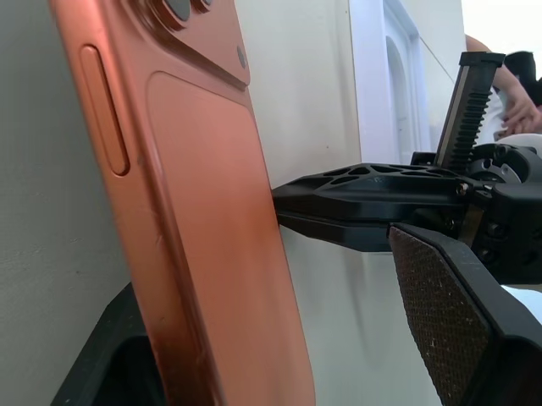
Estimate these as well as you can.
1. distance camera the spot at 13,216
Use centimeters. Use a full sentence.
The spot at 13,216 appears at a camera distance of 7.1 centimeters.
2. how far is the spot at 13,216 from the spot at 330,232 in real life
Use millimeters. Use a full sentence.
The actual distance between the spot at 330,232 and the spot at 13,216 is close to 92 millimeters.
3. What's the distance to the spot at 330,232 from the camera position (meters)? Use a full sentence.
The spot at 330,232 is at a depth of 0.121 meters.
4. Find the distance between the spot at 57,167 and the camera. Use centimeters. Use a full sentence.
The distance from the camera to the spot at 57,167 is 7.8 centimeters.
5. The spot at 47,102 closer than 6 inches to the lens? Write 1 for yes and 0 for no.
1
